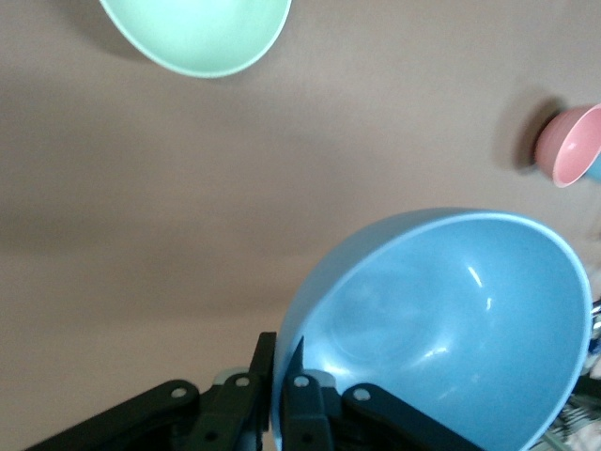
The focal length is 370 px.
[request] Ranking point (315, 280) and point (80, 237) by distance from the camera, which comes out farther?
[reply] point (80, 237)
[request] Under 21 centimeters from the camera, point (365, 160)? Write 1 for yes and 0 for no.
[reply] 0
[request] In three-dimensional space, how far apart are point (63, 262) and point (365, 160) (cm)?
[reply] 33.9
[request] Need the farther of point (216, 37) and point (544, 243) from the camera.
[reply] point (216, 37)
